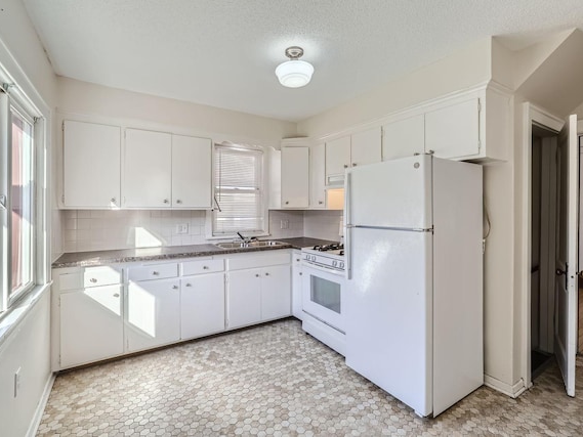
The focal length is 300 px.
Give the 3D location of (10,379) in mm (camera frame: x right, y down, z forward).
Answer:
(-1402, 803, 1492)

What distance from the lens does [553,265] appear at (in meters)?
2.89

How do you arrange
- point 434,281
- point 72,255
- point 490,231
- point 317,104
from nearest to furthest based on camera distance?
point 434,281
point 490,231
point 72,255
point 317,104

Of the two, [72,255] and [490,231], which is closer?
[490,231]

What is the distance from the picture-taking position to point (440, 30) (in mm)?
2017

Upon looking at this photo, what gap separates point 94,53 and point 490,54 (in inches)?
115

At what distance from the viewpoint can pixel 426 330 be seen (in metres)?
1.95

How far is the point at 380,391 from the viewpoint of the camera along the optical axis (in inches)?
90.0

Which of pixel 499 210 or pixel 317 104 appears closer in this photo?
pixel 499 210

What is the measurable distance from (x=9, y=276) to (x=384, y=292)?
7.73ft

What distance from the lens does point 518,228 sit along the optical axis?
230 centimetres

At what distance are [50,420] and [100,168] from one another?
203 centimetres

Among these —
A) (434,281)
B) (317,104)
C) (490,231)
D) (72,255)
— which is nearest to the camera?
(434,281)

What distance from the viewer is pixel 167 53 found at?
2318 mm

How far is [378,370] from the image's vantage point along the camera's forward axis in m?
2.27

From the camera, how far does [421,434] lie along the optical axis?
185 cm

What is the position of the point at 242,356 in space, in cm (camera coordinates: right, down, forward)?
(-46, 128, 279)

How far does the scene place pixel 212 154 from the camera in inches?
137

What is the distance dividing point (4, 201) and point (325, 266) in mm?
2409

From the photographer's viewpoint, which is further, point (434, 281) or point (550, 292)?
point (550, 292)

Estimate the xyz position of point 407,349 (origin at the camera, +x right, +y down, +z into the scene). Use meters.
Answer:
(0.79, 0.89, 2.06)

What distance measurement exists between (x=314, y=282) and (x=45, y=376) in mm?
2342

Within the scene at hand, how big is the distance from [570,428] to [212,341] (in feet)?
9.28
